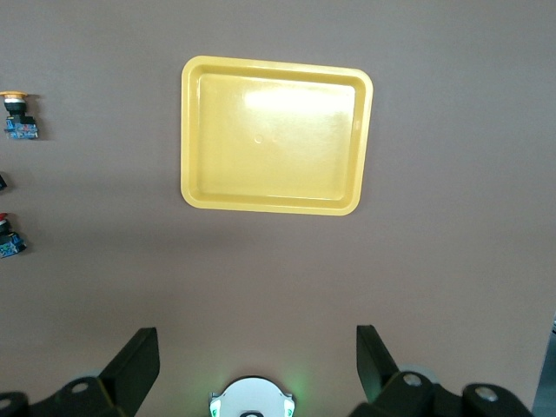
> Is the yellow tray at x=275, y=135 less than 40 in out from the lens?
Yes
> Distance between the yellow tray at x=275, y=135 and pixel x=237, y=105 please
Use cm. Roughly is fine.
9 cm
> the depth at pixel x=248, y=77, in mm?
598 mm
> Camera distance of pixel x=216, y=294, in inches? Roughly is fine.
27 in
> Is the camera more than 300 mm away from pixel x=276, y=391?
Yes
